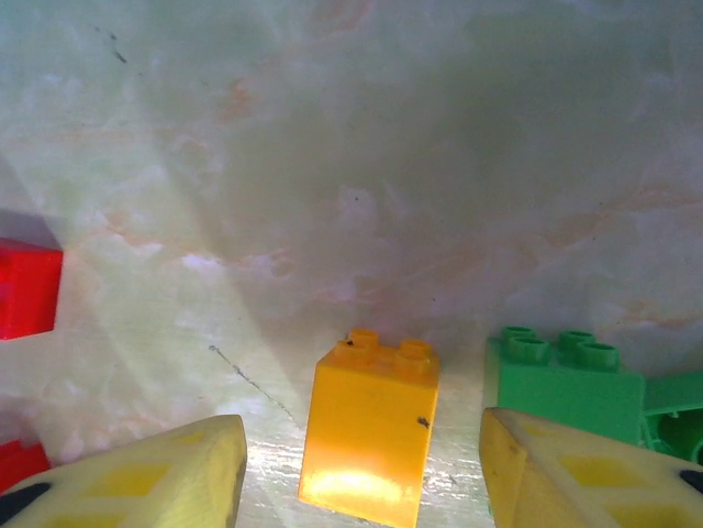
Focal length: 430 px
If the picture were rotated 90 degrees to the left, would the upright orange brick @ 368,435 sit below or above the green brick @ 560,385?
below
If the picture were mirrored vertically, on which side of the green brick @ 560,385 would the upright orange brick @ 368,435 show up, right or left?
left
